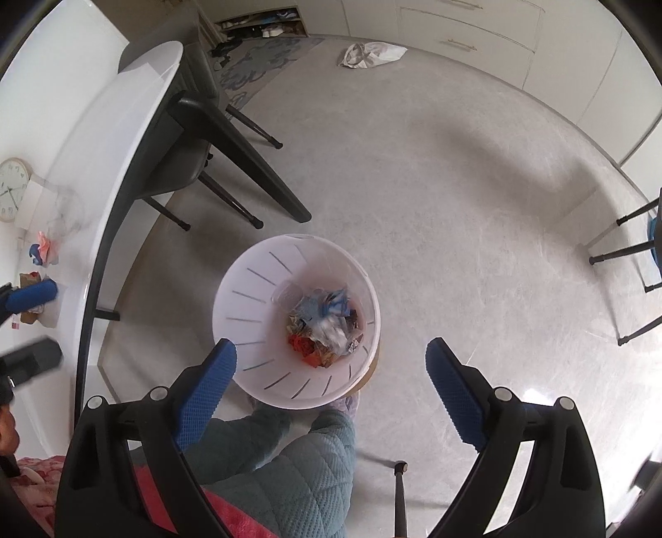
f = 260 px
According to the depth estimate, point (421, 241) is 84.9cm from the camera.
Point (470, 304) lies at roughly 76.6cm from the camera.
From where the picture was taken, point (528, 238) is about 75.8cm away.
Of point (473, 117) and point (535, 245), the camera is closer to point (535, 245).
